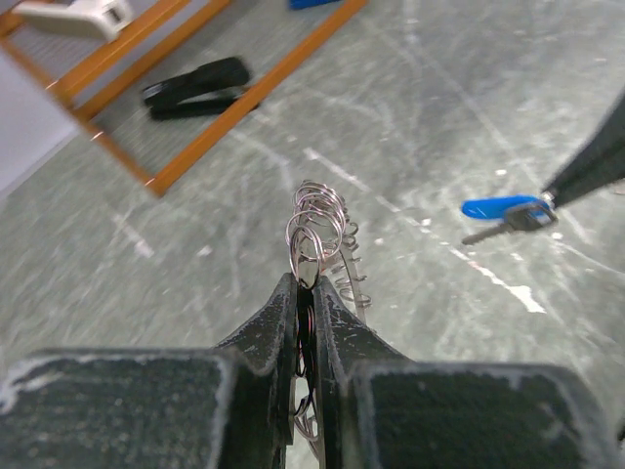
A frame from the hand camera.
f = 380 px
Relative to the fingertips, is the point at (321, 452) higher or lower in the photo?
lower
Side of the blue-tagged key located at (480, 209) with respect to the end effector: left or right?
right
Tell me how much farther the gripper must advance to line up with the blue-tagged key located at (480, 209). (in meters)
0.076m
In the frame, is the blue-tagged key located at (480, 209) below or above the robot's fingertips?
above
